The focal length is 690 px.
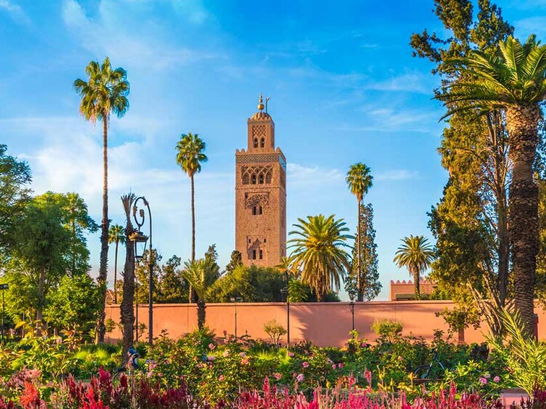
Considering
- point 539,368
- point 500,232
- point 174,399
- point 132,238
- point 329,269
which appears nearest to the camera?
point 174,399

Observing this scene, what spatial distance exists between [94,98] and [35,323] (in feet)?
81.9

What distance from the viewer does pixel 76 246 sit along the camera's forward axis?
41002 mm

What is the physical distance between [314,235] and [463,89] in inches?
1088

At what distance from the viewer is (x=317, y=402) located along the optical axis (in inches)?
145

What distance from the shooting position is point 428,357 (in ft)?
53.1

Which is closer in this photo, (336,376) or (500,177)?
(336,376)

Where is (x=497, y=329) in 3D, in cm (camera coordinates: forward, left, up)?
(2514, -808, -450)

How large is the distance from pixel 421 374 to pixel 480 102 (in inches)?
373

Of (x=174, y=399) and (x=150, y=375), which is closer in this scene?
(x=174, y=399)

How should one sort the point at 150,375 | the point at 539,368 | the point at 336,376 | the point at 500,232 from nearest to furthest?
the point at 539,368 < the point at 150,375 < the point at 336,376 < the point at 500,232

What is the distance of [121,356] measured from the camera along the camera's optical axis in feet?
70.3

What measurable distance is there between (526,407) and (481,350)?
13810 mm

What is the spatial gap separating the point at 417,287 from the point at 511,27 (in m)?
39.1

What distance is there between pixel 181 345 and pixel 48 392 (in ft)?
17.3

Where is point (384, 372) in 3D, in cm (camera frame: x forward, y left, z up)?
(1305, -209, -316)

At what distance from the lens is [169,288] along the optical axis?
50.4m

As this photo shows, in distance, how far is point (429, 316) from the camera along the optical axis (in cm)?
3374

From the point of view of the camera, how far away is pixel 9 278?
138 feet

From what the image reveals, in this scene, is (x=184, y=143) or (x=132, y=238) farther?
(x=184, y=143)

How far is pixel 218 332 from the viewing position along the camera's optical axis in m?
36.7

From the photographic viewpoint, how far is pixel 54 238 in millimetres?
36626

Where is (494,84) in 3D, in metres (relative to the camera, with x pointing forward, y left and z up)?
(19.15, -6.08, 3.31)
